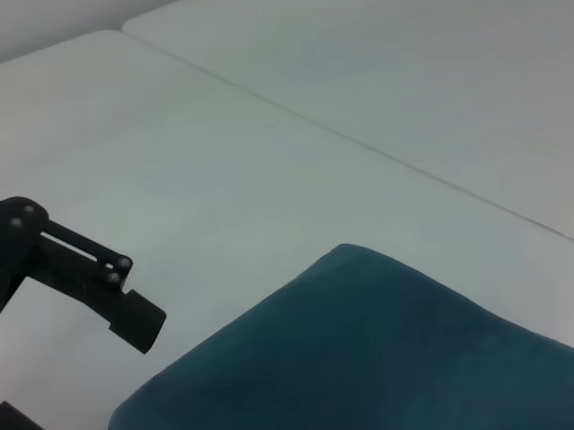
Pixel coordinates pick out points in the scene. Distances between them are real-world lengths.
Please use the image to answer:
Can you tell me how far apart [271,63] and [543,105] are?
0.835ft

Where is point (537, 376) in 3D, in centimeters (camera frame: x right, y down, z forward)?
(11.9, 7.7, 36.1)

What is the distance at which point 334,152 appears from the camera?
55.6 cm

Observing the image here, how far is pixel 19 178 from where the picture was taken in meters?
0.577

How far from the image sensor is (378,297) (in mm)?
413

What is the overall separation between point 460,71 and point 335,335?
335 mm

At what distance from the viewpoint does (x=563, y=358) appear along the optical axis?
1.209 feet

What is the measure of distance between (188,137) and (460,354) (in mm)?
312

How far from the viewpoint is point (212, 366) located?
0.380 m

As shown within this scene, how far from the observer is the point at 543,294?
408 millimetres

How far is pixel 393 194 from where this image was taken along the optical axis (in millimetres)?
501

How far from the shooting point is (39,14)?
806mm

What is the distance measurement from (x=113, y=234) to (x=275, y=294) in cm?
14.2

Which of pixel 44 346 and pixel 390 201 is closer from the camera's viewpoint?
pixel 44 346

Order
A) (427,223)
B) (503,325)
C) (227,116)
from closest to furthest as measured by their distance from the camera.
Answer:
(503,325), (427,223), (227,116)

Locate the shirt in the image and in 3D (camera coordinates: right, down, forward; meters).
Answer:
(380, 395), at (0.045, 0.086, 0.357)

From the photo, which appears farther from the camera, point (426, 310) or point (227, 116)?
point (227, 116)

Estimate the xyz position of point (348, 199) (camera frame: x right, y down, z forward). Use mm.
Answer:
(42, -11, 503)
